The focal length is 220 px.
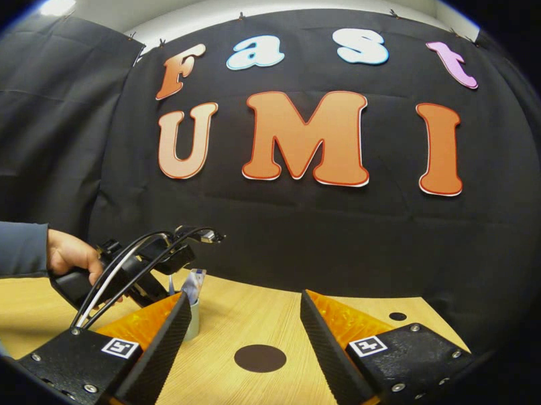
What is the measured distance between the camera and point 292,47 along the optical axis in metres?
0.557

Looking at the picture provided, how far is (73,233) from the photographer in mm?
604

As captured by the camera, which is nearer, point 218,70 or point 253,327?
point 253,327

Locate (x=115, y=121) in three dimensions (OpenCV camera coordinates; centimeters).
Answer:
(-72.0, -44.8, 74.9)

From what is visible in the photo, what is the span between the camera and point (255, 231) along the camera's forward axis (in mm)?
616

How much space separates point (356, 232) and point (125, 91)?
1205 millimetres

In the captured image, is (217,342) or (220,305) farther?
(220,305)

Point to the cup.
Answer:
(193, 320)

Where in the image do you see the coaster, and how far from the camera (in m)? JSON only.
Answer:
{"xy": [261, 358], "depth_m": 0.277}

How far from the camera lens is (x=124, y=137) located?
742 millimetres

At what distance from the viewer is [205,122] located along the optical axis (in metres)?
0.662

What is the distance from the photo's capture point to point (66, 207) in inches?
23.01

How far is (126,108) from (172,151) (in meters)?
0.426

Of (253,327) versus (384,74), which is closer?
(253,327)

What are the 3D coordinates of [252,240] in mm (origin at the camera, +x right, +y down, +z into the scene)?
(-52, 128, 619)

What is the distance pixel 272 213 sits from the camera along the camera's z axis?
1.963 feet

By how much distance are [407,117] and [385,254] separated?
16.91 inches

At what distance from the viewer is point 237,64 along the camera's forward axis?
0.623m

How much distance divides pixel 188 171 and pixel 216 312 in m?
0.514
